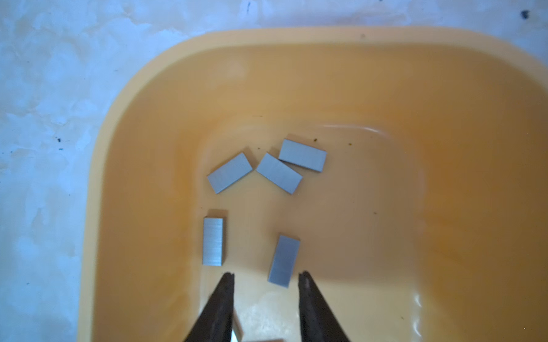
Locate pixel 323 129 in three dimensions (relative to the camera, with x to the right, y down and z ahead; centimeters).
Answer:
(3.0, -2.4, 12.8)

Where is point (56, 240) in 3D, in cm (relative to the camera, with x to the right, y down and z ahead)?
(-15.1, 4.5, 13.6)

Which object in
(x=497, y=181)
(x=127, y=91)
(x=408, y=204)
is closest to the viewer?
(x=127, y=91)

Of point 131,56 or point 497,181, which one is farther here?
point 131,56

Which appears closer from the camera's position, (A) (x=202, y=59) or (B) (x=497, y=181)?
(A) (x=202, y=59)

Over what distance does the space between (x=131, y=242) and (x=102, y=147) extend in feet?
0.125

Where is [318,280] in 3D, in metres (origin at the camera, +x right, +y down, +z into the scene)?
(0.026, 0.062, 0.127)

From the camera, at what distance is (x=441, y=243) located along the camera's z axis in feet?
0.403

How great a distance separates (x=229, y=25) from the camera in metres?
0.137

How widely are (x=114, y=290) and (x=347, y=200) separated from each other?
0.393 ft

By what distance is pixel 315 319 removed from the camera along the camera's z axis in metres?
0.067

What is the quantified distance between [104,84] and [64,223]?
95 mm

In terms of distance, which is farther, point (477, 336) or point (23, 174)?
point (23, 174)

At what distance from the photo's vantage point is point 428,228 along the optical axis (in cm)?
12.5

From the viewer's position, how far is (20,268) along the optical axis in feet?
0.448

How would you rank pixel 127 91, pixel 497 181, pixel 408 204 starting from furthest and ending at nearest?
pixel 408 204
pixel 497 181
pixel 127 91

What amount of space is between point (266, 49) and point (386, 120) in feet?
0.279

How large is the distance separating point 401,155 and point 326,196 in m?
0.049

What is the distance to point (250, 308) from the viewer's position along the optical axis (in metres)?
0.126

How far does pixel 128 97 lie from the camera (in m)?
0.069

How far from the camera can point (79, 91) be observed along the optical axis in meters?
0.138

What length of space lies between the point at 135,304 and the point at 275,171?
0.089 m

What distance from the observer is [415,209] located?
0.413ft
